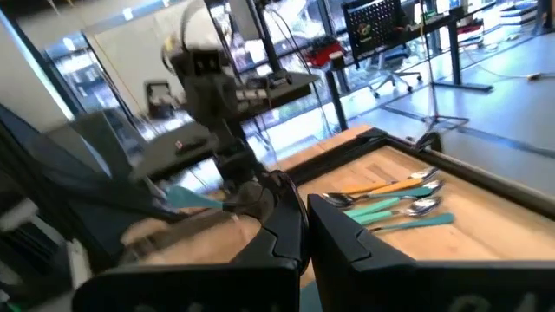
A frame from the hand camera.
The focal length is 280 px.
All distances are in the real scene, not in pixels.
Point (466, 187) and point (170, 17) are 293 centimetres apart.
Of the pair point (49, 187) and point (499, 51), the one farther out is point (499, 51).
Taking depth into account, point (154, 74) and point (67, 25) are 90 centimetres apart.
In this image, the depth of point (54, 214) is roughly 55 centimetres.
